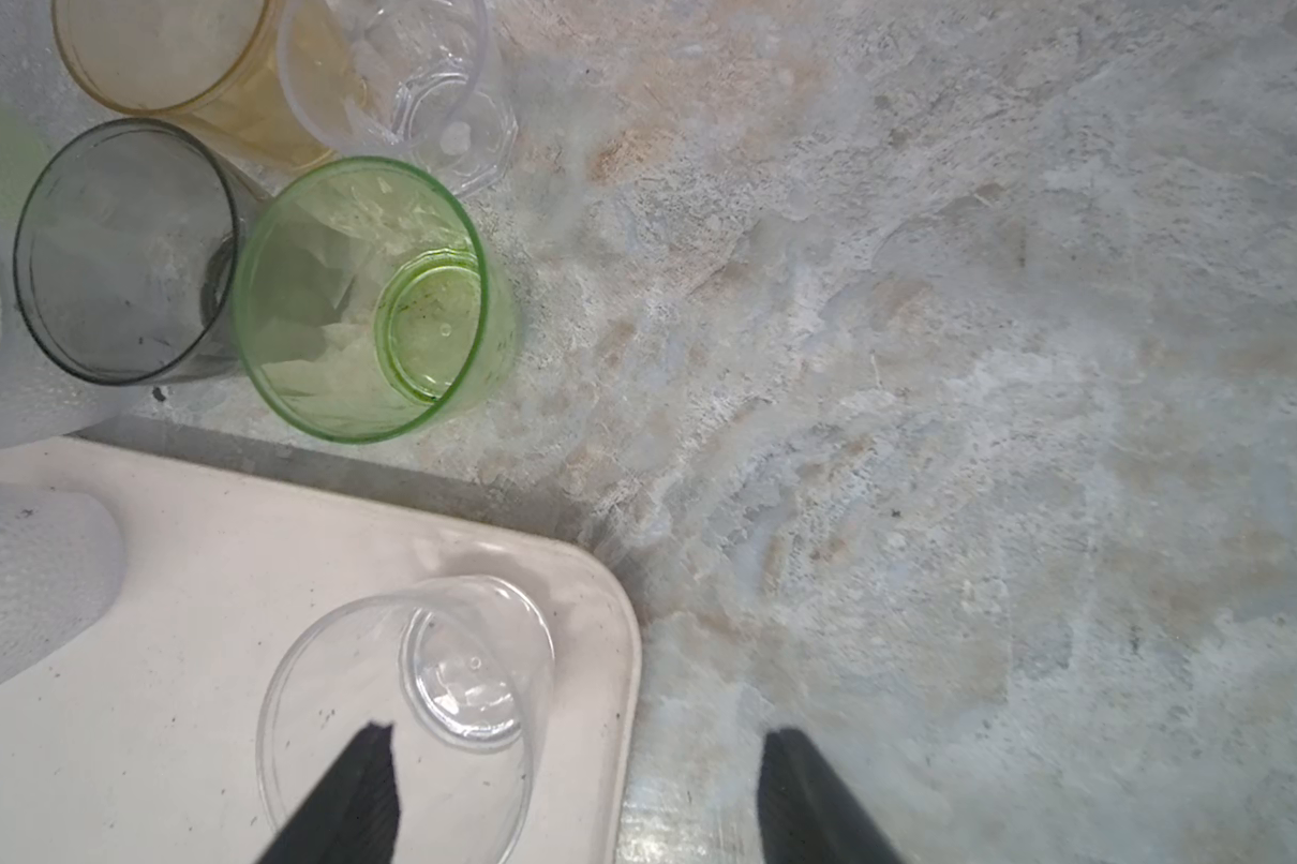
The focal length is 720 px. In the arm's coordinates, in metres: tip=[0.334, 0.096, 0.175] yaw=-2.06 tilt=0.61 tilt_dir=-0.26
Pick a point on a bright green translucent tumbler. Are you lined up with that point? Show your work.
Bright green translucent tumbler: pixel (372, 297)
Going straight down, the gripper lands at: (647, 568)
Offset right in the image ≈ -0.099 m
Offset up in the image ≈ 0.093 m
Image right, in the arm's axes = (cos(yaw), sin(yaw)) = (cos(-2.06), sin(-2.06)) = (-0.470, -0.883)
Image up, in the arm's axes = (-sin(yaw), cos(yaw)) = (0.883, -0.470)
Move = offset right × image right + offset up × image up = -0.099 × (-0.470, -0.883) + 0.093 × (0.883, -0.470) = (0.129, 0.044) m
Target = tip + move = (0.334, 0.096) + (0.129, 0.044) = (0.463, 0.140) m
Length of the move = √(0.129² + 0.044²) = 0.136 m
Lined up (within 0.02 m)? 0.136 ≥ 0.02, so no
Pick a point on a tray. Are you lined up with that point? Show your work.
Tray: pixel (29, 847)
Going straight down, the gripper lands at: (647, 568)
Offset right in the image ≈ -0.242 m
Offset up in the image ≈ -0.104 m
Image right, in the arm's axes = (cos(yaw), sin(yaw)) = (cos(-2.06), sin(-2.06)) = (-0.470, -0.883)
Image up, in the arm's axes = (-sin(yaw), cos(yaw)) = (0.883, -0.470)
Move = offset right × image right + offset up × image up = -0.242 × (-0.470, -0.883) + (-0.104) × (0.883, -0.470) = (0.022, 0.263) m
Target = tip + move = (0.334, 0.096) + (0.022, 0.263) = (0.356, 0.359) m
Length of the move = √(0.022² + 0.263²) = 0.264 m
Lined up (within 0.02 m)? 0.264 ≥ 0.02, so no
